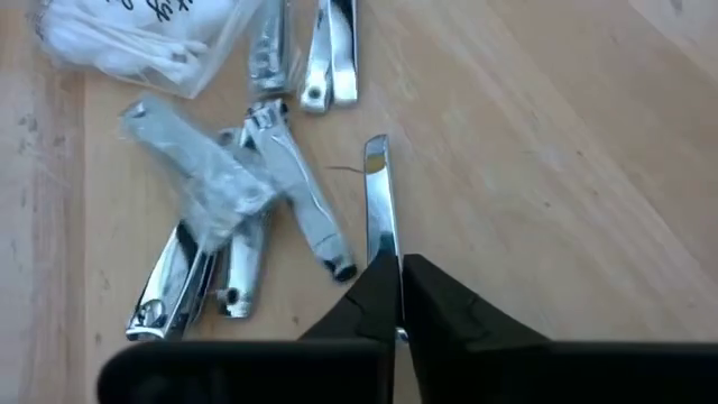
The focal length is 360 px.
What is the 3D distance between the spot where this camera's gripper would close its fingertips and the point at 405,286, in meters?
0.019

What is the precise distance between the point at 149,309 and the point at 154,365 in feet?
0.329

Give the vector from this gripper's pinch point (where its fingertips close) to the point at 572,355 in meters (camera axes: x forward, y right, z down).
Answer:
(-0.075, 0.010, -0.004)

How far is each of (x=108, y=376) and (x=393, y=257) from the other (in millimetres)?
73

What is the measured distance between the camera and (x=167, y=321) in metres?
0.120

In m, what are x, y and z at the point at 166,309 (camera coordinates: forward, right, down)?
(0.120, -0.065, 0.035)

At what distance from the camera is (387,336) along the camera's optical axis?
6.0cm

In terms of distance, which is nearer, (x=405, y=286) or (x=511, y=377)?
(x=511, y=377)

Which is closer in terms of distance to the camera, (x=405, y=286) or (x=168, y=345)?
(x=168, y=345)

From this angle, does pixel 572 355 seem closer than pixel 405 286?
Yes

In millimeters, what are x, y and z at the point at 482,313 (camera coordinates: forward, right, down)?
(67, 23, 20)

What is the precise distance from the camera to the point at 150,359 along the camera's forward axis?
35 mm

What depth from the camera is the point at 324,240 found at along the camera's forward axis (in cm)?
12.0

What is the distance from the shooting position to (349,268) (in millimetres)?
118

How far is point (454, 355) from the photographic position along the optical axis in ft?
0.197

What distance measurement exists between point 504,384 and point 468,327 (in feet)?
0.058

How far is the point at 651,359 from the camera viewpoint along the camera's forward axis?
0.034 meters

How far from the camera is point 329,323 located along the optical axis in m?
0.063

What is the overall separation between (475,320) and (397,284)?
2.3 cm

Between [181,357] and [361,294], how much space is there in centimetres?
4.5

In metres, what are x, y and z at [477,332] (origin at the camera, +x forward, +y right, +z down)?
(0.060, 0.019, 0.022)

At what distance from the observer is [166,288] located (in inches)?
4.77
